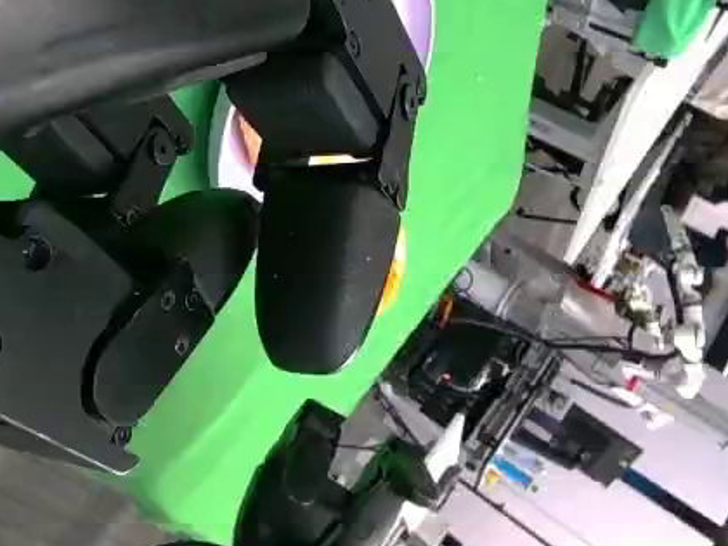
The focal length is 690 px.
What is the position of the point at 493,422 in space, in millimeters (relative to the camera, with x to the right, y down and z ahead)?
(610, 708, 3360)

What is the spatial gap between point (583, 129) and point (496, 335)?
5.903 feet

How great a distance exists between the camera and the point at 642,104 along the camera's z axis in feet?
4.04

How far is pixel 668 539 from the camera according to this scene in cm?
346.4

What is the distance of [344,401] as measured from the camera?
80.4cm

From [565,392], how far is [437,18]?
3142 millimetres

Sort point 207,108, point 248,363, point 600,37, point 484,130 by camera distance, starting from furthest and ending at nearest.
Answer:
point 600,37, point 484,130, point 248,363, point 207,108

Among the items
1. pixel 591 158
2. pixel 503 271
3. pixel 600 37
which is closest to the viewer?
pixel 600 37

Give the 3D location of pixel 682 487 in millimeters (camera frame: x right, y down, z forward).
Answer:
(1540, 1043, 3478)

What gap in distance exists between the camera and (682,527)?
3.46 m

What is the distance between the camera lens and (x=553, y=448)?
11.269ft

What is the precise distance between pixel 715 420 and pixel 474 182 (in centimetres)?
233.7

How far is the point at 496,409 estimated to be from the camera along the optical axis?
10.975ft

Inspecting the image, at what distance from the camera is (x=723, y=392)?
2807mm

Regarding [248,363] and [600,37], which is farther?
[600,37]

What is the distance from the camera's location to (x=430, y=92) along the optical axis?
0.57 m

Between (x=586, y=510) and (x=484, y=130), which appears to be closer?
(x=484, y=130)

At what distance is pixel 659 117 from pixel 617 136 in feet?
1.12

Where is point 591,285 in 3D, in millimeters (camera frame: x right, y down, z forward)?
(938, 46, 2893)

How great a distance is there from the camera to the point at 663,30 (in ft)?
3.19

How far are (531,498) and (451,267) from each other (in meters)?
3.01

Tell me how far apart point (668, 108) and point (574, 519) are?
2.59 m

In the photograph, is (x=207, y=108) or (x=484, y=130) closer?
(x=207, y=108)
